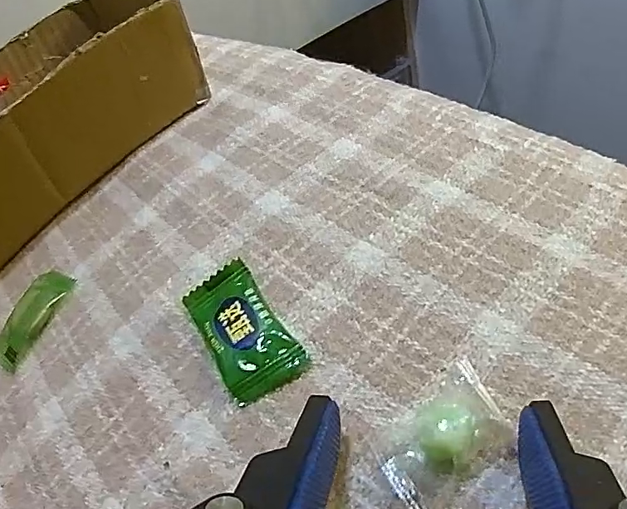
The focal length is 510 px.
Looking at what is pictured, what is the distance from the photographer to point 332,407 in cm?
11.8

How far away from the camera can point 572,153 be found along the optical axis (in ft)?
0.59

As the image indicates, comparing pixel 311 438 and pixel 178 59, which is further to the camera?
pixel 178 59

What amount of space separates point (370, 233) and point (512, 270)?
1.95 inches

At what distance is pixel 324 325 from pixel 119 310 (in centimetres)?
8.2

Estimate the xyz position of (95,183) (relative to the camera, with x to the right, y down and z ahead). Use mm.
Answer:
(-114, -36, 246)

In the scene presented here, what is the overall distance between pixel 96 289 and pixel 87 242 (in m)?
0.03

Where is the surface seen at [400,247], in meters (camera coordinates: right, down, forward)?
(0.029, -0.003, 0.167)

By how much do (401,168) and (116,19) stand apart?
0.26 meters

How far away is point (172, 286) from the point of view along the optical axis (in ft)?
0.60

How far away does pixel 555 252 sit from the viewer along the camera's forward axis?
149mm

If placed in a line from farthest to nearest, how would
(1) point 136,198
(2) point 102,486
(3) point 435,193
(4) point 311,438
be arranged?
1. (1) point 136,198
2. (3) point 435,193
3. (2) point 102,486
4. (4) point 311,438

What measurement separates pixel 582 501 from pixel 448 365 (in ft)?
0.21

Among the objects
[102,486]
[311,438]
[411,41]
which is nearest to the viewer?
[311,438]

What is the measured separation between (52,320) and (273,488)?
145mm

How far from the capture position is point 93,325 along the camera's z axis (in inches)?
7.15

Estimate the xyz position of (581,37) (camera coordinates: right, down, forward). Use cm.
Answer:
(31.4, -27.4, 52.5)

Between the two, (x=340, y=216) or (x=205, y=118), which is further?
(x=205, y=118)

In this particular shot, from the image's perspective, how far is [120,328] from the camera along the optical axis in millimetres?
177

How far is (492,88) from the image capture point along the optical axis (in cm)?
69.3

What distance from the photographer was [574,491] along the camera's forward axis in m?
0.07

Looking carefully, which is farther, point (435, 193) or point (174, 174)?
point (174, 174)

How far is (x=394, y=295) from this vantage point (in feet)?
0.51
